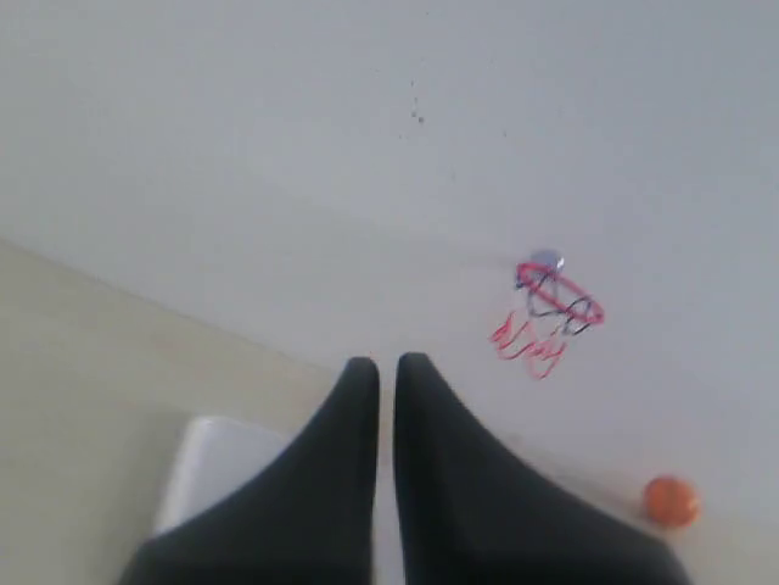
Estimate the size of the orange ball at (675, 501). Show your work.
Physical size ≈ 7.0 cm
Edge pixels: (644, 501), (698, 501)
Size in pixels = 698 - 644 = 54 px
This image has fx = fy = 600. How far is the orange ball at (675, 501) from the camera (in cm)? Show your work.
Distance = focal length × physical size / size in pixels = 600 × 7.0 / 54 = 77.8 cm
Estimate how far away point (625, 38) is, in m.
0.59
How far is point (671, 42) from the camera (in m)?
0.59
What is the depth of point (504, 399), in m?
0.74
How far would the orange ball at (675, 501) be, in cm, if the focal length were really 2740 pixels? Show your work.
Distance = focal length × physical size / size in pixels = 2740 × 7.0 / 54 = 355.2 cm
